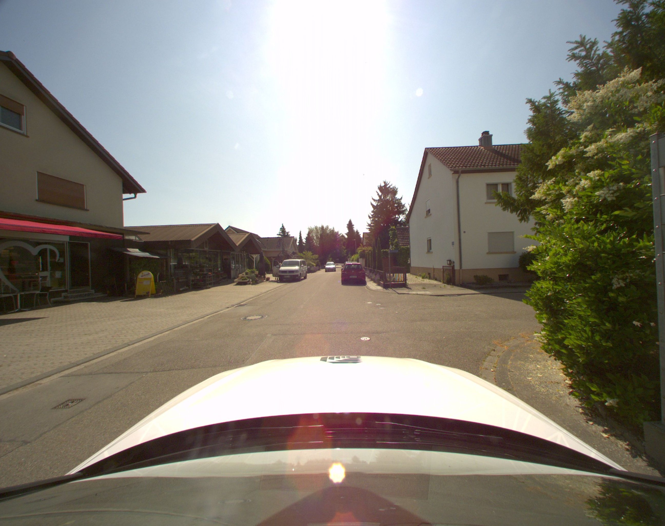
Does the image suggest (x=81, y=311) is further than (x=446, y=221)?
No

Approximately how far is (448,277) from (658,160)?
1385 cm

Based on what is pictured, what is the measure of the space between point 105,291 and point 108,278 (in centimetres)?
89

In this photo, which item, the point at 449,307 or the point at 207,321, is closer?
the point at 207,321

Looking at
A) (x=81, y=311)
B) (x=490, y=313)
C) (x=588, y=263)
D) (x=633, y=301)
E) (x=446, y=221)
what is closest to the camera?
(x=633, y=301)

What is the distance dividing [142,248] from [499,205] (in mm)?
18998

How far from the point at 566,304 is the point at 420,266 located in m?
18.7

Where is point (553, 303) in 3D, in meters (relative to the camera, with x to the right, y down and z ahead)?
(2.43, 0.46, 2.80)

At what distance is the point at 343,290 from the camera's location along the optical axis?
13.5m

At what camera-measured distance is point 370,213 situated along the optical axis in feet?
191

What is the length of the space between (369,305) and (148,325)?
6661 millimetres

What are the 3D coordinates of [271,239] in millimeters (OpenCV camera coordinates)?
(-12650, -4256, 47999)

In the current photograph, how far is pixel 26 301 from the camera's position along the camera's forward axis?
391 inches

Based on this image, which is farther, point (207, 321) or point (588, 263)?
point (207, 321)

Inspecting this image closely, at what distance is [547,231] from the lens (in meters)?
2.58

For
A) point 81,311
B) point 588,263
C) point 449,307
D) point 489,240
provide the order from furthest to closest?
point 489,240, point 81,311, point 449,307, point 588,263

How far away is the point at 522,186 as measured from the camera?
4.26 metres

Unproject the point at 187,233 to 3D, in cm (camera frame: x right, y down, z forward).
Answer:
(-1052, -196, 1747)

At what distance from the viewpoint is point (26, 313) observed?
9.04m

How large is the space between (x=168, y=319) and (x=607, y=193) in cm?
984

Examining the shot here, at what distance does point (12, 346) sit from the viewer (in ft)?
17.8

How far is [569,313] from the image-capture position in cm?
247

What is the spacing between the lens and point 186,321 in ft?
23.9
